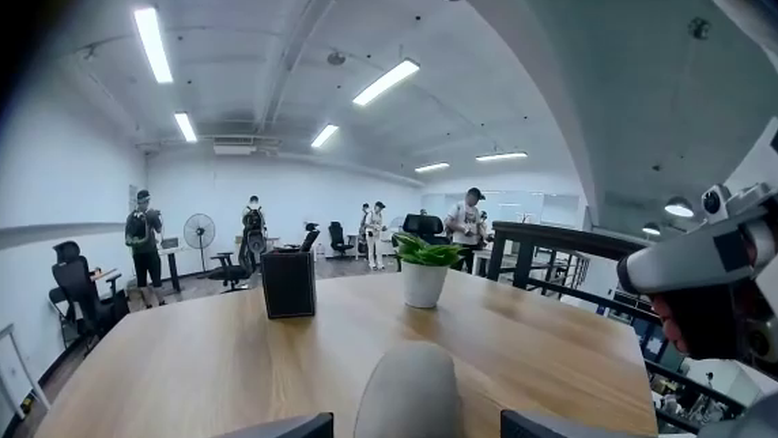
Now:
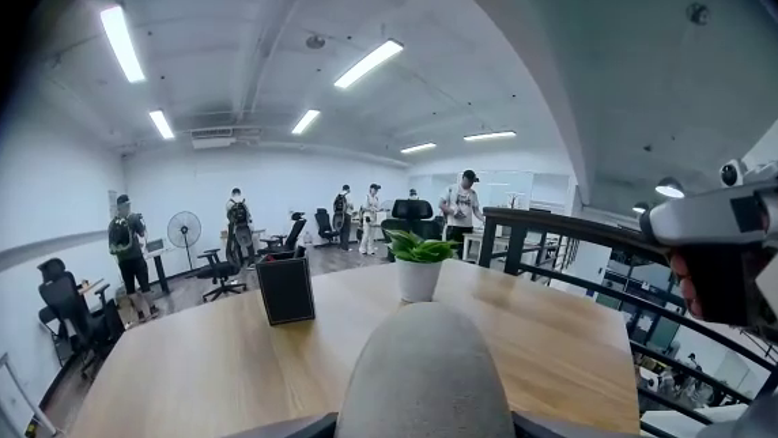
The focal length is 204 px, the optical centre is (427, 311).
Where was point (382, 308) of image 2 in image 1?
[385, 311]
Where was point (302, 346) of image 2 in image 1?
[297, 340]
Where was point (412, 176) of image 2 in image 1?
[425, 194]
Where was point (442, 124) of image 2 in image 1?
[456, 144]
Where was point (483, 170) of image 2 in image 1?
[494, 191]
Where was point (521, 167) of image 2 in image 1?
[532, 188]
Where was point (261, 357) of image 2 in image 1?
[255, 347]
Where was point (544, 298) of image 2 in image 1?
[554, 311]
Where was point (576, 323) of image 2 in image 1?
[586, 335]
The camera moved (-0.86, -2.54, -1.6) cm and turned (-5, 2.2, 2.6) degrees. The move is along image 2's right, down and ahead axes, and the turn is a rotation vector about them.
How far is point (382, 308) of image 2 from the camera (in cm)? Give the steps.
In image 1: (385, 311)
Lens distortion: small
With the camera's turn undone = (385, 311) rotated by (5, -2.2, -2.6) degrees = (376, 295)
Parallax in y = 295 - 308 = -13 px
Pixels from centre = 295 - 311 = -16 px
Depth = (focal length · move down - pixels from centre · move ahead) / parallax = (204 · (-2.54) - (-16) · (-1.6)) / (-13) = (-518.16 - 25.6) / (-13) = -543.76 / (-13) = 41.8 cm
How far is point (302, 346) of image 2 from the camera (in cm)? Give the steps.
In image 1: (297, 340)
Lens distortion: too large to triangulate
Depth ≈ 28.9 cm
